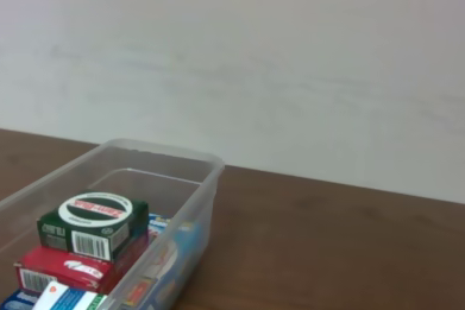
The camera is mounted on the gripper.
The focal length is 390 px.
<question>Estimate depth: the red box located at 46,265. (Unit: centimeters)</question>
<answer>28 centimeters.</answer>
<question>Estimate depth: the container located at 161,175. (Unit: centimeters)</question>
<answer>41 centimeters.</answer>
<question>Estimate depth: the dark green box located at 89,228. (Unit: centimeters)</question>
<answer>27 centimeters.</answer>
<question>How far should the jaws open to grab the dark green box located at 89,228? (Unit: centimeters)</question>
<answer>7 centimeters.</answer>
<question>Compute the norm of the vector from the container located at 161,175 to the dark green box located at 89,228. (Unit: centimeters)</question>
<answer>14 centimeters.</answer>
